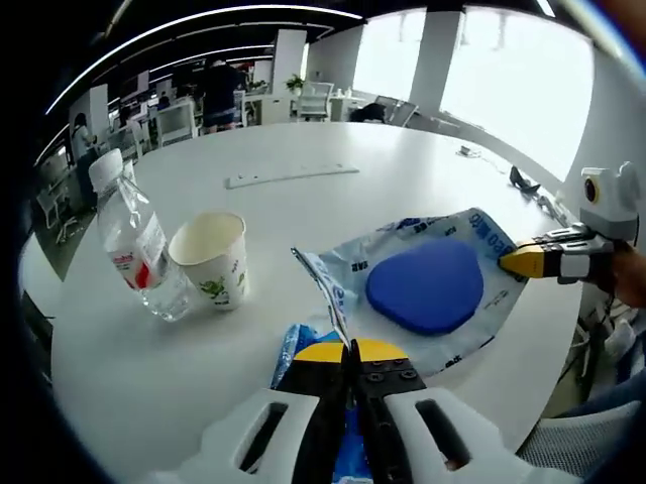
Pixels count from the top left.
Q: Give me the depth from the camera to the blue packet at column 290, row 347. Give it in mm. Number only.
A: 169
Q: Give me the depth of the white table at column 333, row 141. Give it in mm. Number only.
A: 643
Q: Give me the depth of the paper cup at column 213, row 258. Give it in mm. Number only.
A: 140
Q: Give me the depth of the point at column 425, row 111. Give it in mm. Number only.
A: 2286
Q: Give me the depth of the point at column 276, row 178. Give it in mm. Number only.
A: 407
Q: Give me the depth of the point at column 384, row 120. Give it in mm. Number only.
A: 2132
